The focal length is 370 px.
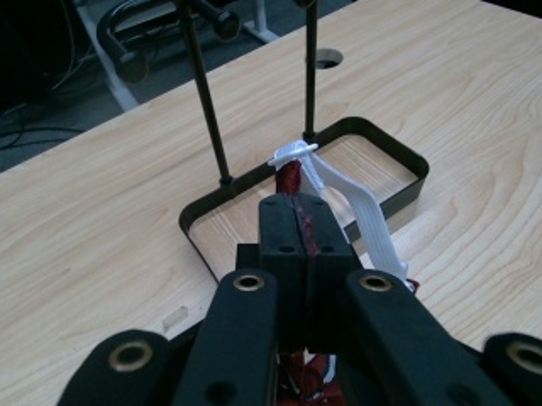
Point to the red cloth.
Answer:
(288, 180)

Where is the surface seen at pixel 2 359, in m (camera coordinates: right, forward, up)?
(-0.202, 0.265, -0.118)

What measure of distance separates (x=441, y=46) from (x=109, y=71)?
1403 mm

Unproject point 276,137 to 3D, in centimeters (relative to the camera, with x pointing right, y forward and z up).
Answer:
(0.6, 39.0, 6.9)

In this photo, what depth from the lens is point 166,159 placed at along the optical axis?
0.38m

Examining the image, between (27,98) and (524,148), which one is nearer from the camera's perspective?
(524,148)

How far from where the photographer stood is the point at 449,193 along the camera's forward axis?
1.064 ft

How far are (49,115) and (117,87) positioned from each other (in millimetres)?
330

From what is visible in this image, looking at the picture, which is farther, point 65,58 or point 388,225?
point 65,58

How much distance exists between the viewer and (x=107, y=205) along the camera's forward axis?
352 millimetres

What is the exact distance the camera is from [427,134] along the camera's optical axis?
0.37 meters

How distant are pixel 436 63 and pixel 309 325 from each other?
454 mm

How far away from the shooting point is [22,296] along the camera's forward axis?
0.973ft

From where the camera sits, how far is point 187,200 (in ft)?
1.14

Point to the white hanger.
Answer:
[373, 229]

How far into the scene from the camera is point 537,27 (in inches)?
18.60

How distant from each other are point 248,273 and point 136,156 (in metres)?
0.35

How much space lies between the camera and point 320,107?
414 millimetres

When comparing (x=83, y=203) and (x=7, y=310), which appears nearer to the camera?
(x=7, y=310)
